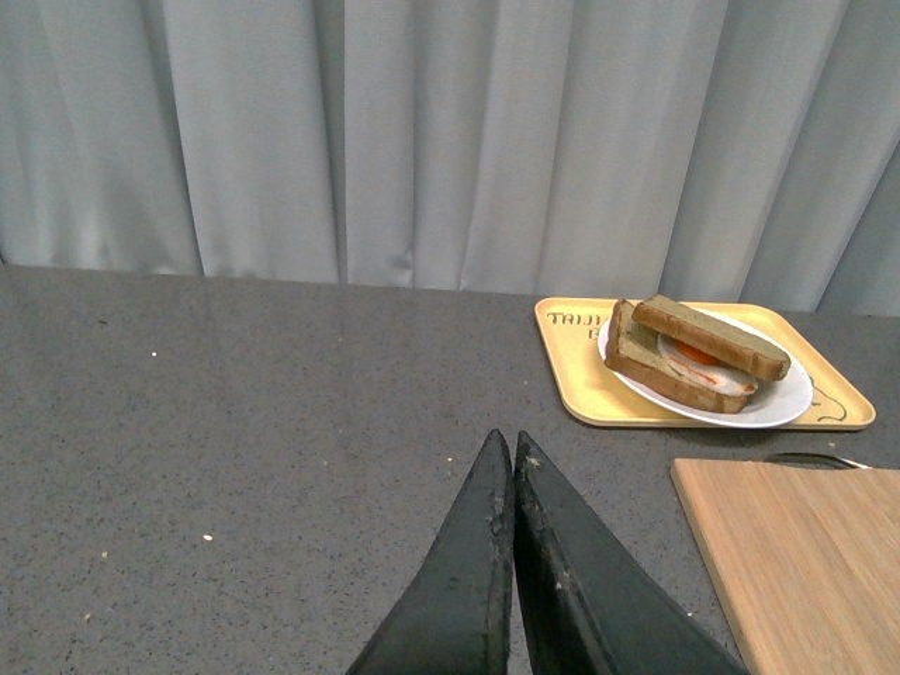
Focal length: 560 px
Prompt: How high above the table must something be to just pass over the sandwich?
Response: Measured up from the table, the highest point of the sandwich is at 8.4 centimeters.

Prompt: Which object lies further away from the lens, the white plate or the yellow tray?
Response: Checking the white plate against the yellow tray, the farther from the camera turns out to be the yellow tray.

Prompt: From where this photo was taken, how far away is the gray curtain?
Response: The gray curtain lies at roughly 61.6 centimeters from the camera.

